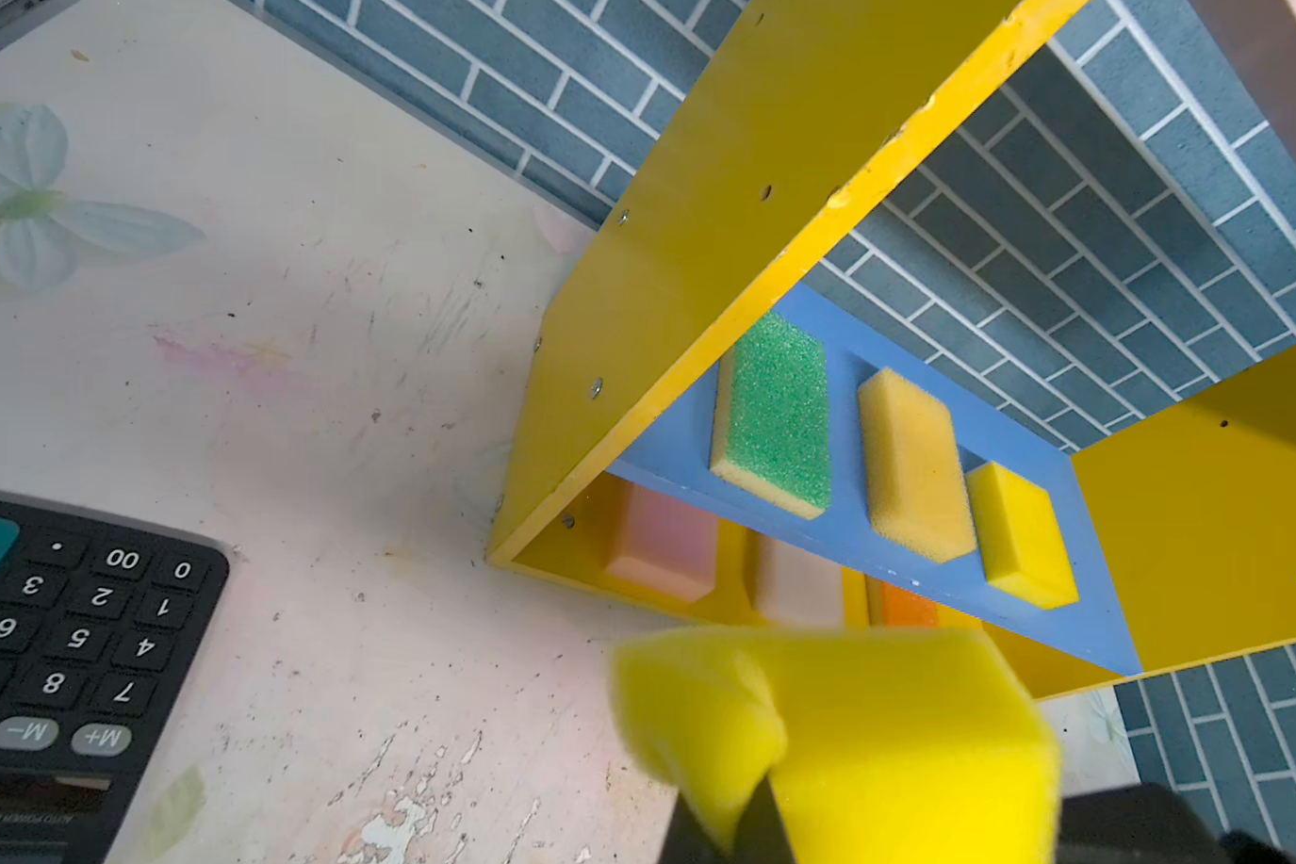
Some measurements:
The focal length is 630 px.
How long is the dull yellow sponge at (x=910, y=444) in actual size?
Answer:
12.0 cm
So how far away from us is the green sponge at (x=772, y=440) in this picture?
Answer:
34.1 cm
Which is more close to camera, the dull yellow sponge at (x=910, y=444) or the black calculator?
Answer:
The black calculator
